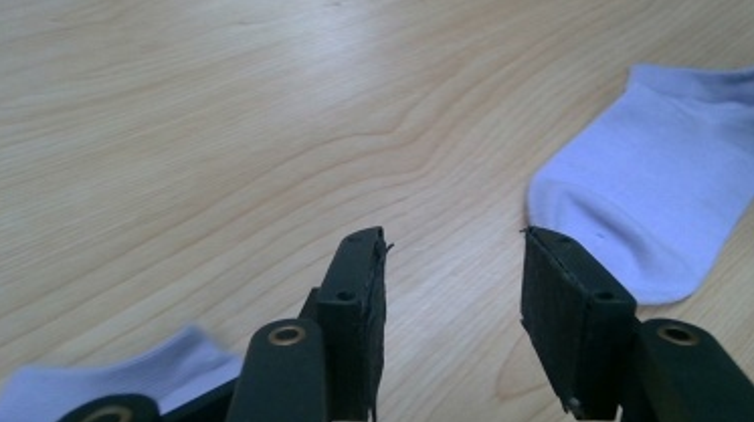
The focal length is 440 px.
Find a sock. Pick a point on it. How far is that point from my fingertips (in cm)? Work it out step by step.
Where the fingertips would meet: pixel (445, 267), depth ≈ 11.4 cm
Sock: pixel (647, 186), depth ≈ 20.6 cm
Forward = object depth - fingertip depth = 20.6 - 11.4 = 9.2 cm
Right of the fingertips ≈ 10.3 cm
Down from the fingertips ≈ -3.2 cm
Straight-line distance = √(forward² + right² + down²) = √(9.2² + 10.3² + (-3.2)²) = 14.2 cm
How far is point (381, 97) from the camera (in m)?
0.221
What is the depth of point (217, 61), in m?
0.222
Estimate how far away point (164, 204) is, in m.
0.179
